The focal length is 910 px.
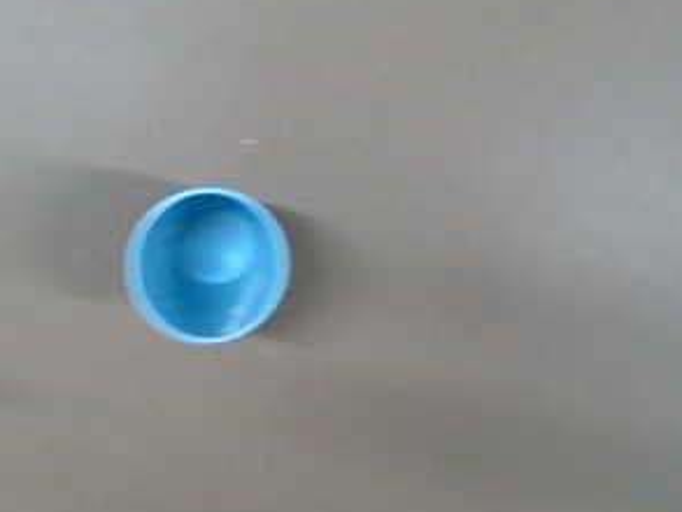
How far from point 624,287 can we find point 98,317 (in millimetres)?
336

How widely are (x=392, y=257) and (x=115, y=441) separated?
0.209 meters

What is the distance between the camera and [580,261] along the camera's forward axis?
1.920ft

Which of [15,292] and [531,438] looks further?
[531,438]

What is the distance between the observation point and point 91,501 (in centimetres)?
56.7

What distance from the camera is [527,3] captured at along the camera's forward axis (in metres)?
0.561

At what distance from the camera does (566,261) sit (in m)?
0.584

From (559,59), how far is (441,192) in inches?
4.38

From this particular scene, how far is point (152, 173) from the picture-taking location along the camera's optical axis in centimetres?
54.7

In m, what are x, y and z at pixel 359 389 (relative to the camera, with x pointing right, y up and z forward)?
(0.011, -0.085, 0.579)

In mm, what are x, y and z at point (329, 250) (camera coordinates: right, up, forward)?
(-8, 4, 565)

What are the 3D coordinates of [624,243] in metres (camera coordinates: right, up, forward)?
(0.182, 0.009, 0.587)

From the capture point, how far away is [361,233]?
56.7cm

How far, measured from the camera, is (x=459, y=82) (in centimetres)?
56.2

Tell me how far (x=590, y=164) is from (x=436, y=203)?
102 millimetres

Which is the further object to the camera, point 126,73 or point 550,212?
point 550,212

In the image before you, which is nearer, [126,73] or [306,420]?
[126,73]

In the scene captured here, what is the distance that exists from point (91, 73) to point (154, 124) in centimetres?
4.8

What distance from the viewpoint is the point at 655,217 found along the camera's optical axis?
58.8cm

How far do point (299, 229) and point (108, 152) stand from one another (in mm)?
126

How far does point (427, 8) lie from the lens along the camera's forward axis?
1.819 feet
